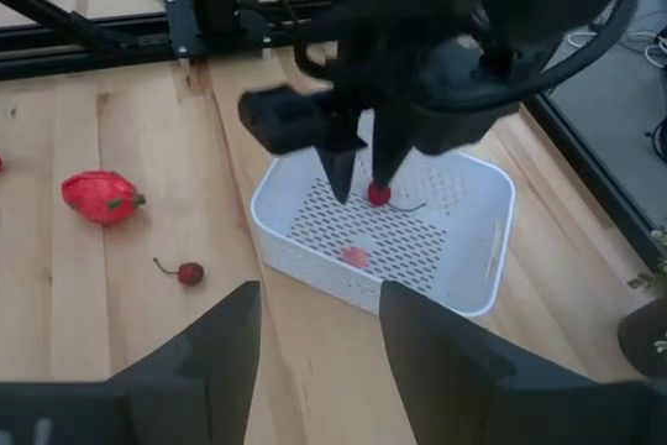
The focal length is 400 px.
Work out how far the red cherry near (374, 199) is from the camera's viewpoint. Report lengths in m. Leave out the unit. 0.406
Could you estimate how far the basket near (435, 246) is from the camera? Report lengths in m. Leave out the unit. 0.394
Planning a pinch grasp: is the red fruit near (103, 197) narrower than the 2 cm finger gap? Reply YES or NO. NO
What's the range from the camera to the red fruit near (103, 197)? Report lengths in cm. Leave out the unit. 35.8
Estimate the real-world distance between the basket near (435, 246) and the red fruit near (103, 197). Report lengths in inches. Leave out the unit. 12.5
